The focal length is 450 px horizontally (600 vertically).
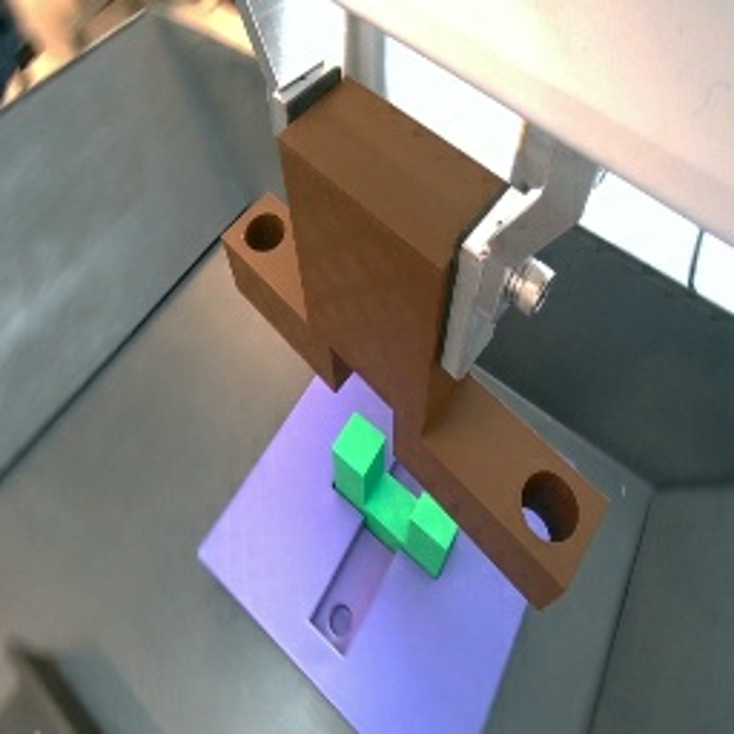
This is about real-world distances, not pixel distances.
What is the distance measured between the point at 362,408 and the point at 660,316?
0.827 feet

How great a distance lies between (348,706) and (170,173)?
476 millimetres

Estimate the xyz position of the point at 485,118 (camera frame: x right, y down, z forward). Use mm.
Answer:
(131, -192, 459)

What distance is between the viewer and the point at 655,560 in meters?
0.39

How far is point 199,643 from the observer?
0.38 meters

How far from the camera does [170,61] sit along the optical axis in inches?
20.92

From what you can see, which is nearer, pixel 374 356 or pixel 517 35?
pixel 517 35

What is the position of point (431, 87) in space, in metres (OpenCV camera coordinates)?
(0.081, -0.233, 0.496)

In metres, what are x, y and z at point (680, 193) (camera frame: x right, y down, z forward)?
(0.045, -0.018, 0.061)

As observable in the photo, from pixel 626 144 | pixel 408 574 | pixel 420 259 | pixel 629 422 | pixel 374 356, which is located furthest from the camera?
pixel 629 422

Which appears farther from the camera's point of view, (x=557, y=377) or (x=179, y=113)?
(x=179, y=113)

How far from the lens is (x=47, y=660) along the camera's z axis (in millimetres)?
365

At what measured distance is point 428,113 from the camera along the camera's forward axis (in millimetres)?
474

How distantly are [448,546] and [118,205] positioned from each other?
45.2 centimetres

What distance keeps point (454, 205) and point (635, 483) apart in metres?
0.42

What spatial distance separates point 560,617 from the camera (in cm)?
38.4

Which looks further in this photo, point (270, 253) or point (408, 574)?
point (408, 574)

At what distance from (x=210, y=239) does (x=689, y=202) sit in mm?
566

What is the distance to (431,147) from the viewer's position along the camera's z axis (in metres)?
0.12

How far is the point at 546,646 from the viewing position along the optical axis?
375mm

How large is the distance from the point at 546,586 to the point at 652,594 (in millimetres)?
295

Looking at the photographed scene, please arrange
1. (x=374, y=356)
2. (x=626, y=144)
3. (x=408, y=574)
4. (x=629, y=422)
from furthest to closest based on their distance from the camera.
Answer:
(x=629, y=422)
(x=408, y=574)
(x=374, y=356)
(x=626, y=144)

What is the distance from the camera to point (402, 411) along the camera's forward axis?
0.538ft
